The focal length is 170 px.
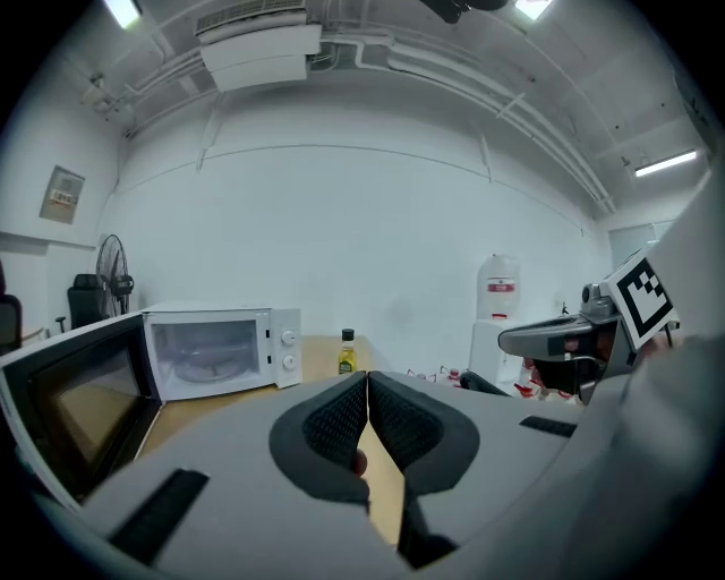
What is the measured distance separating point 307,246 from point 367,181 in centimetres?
62.8

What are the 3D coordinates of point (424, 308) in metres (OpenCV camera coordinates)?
(0.424, 0.135, 1.150)

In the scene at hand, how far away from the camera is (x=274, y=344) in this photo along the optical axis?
0.431 meters

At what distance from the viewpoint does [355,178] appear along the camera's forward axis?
1.088 m

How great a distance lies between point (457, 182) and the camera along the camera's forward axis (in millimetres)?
1204

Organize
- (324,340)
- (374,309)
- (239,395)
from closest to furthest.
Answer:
1. (239,395)
2. (324,340)
3. (374,309)

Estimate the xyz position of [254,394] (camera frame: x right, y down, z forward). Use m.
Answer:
(-0.311, 0.301, 0.393)

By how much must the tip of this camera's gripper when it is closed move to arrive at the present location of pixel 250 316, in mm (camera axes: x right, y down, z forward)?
(-312, 20, 300)

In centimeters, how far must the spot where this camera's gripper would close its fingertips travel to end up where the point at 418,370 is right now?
123.3

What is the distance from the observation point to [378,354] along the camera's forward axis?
1.105 metres

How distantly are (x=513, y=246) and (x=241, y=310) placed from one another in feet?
6.626

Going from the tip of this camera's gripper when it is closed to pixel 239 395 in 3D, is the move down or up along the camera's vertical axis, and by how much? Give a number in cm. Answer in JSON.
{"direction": "down", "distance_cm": 24.7}

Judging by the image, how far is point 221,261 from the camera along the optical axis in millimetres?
964

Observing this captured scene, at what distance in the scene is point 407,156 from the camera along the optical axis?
1.143 m

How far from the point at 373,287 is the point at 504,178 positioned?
6.020 ft

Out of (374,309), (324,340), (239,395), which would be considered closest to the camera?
(239,395)

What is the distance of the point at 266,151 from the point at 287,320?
4.522ft

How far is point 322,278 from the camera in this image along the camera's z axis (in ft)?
3.478

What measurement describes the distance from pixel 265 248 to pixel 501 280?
5.343 feet

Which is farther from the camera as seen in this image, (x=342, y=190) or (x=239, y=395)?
(x=342, y=190)

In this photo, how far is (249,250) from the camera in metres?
0.993

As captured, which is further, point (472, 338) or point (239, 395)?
point (472, 338)

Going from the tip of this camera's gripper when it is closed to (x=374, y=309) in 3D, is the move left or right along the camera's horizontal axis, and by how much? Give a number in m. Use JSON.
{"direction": "right", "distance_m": 0.063}

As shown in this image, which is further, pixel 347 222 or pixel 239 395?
pixel 347 222

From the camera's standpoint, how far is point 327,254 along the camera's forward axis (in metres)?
1.065

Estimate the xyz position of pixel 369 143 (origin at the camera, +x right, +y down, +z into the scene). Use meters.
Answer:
(0.050, -1.152, 1.103)

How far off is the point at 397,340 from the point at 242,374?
930 mm
